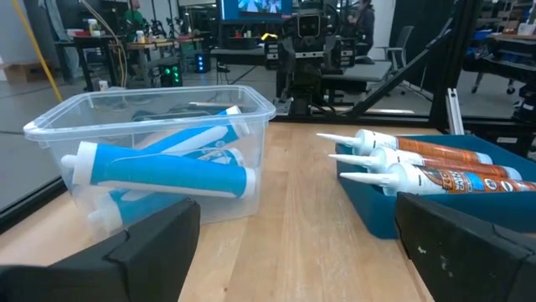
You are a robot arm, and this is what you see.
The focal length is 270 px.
How long is the blue-and-white tube @ (x=109, y=166) please?
(a) 20.8 cm (b) 35.8 cm

(a) 20.8 cm

Depth reading at the blue-and-white tube @ (x=109, y=166)?
(a) 28.3 cm (b) 51.0 cm (c) 15.7 cm (d) 91.8 cm

(a) 28.3 cm

